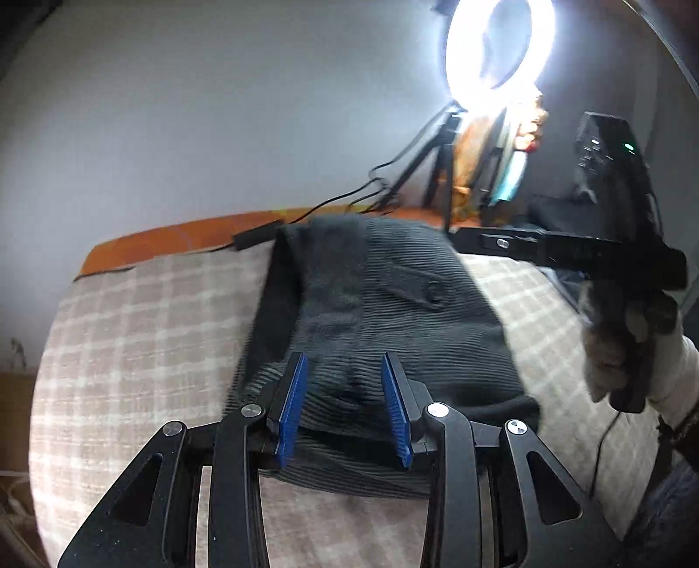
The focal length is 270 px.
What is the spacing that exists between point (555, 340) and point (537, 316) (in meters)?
0.05

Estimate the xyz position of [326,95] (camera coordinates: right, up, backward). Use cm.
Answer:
(-2.0, 24.0, -26.4)

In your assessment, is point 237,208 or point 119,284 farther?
point 237,208

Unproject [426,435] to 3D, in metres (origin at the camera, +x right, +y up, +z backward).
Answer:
(0.025, -0.044, -0.070)

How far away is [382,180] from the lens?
37.3 centimetres

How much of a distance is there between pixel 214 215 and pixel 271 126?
0.466 feet

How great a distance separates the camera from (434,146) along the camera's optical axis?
33.0 cm

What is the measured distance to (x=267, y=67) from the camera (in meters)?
0.22

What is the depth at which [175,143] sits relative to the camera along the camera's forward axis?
0.793 ft

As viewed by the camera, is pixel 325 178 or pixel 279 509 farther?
pixel 325 178

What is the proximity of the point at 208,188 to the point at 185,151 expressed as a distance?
0.203 ft

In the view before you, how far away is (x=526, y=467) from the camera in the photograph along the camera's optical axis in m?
0.04

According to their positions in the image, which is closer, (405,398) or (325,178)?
(405,398)

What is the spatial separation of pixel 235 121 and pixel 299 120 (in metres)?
0.08

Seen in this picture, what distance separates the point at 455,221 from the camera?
445 millimetres

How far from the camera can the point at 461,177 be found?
1.329 feet

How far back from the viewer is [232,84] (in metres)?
0.22
